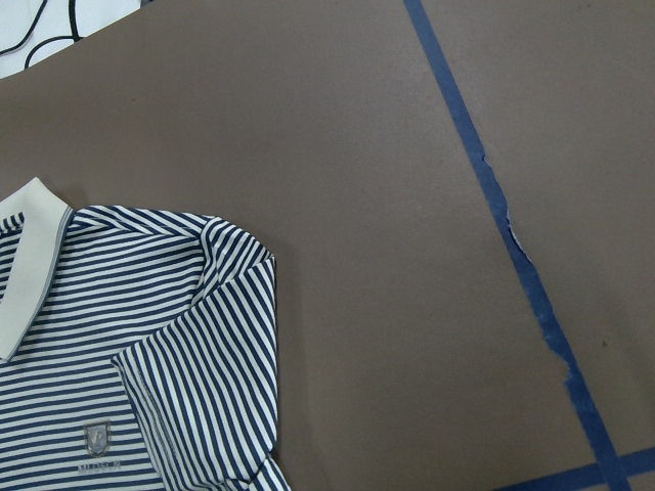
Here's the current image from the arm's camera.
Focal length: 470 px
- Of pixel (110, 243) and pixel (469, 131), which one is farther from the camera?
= pixel (110, 243)
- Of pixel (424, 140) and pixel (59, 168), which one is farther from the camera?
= pixel (59, 168)
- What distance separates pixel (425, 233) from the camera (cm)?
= 28.4
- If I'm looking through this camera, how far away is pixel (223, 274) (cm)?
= 30.2
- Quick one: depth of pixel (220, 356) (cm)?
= 29.5
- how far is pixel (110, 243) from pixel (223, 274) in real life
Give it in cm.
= 9.9
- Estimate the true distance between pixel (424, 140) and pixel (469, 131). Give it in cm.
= 2.7
